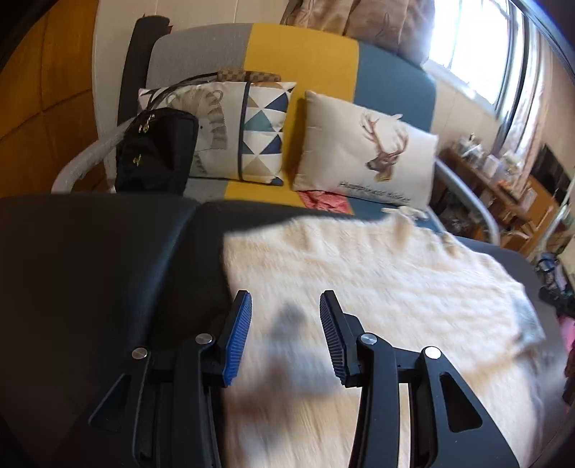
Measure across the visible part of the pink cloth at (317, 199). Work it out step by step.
Real span ≈ 15.4 cm
Endpoints: (299, 196), (350, 205)
Span in the image = √((350 - 299)² + (205 - 196)²) = 52 px
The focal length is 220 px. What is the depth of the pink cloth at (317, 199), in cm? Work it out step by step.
Depth = focal length × real span / span in the image = 220 × 15.4 / 52 = 65.2 cm
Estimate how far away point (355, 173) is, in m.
0.61
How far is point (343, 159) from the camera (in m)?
0.59
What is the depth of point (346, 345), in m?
0.07
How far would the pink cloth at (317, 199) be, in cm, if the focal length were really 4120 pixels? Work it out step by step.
Depth = focal length × real span / span in the image = 4120 × 15.4 / 52 = 1220.2 cm
